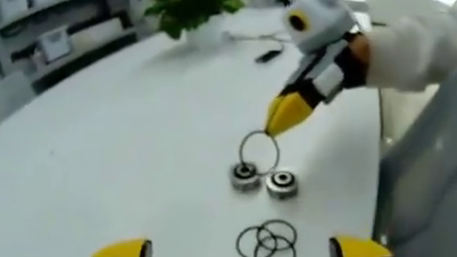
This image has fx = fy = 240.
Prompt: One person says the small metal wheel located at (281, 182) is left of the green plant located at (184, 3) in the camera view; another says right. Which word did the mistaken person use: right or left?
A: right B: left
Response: B: left

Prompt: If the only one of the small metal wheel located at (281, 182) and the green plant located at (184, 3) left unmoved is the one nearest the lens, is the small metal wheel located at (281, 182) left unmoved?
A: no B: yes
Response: B: yes

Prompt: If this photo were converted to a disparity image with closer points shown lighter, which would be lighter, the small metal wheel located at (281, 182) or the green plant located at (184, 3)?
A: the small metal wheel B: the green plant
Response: A: the small metal wheel

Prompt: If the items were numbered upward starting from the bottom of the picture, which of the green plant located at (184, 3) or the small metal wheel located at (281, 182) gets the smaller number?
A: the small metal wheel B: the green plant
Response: A: the small metal wheel

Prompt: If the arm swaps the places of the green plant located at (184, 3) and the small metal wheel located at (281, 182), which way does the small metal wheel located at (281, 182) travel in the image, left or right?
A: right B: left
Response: B: left

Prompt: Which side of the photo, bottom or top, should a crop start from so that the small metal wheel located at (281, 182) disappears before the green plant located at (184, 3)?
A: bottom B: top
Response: A: bottom

